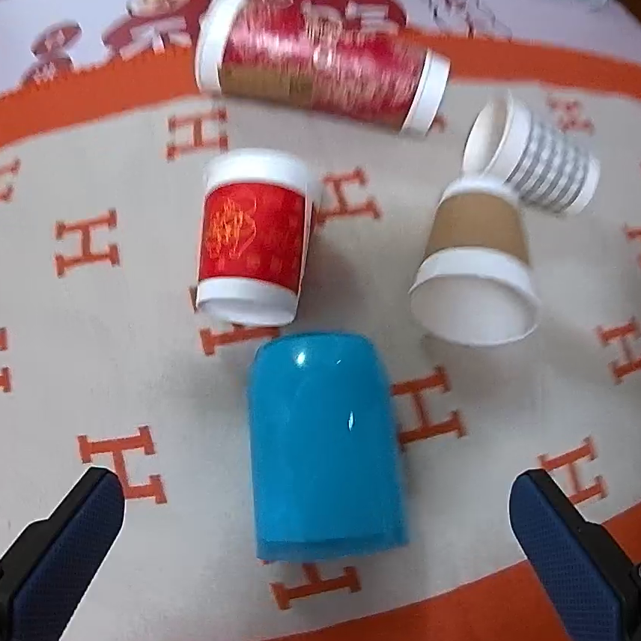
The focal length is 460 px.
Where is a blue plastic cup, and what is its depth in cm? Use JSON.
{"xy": [323, 449], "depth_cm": 19.8}
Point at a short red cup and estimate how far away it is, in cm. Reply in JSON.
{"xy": [254, 240], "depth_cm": 22.6}
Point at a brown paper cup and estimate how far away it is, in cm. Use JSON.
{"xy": [478, 262], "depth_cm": 22.4}
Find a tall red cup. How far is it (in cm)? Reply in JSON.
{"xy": [321, 60], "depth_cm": 27.2}
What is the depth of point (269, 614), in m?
0.223
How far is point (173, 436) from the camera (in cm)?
25.0
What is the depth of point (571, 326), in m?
0.292
